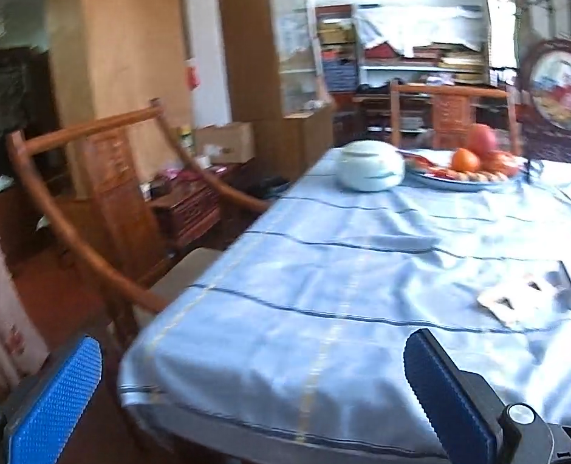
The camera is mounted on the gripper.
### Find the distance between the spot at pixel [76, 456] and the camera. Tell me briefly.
Looking through the camera, the spot at pixel [76, 456] is about 0.932 meters away.

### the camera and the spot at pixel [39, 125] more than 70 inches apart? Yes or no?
yes

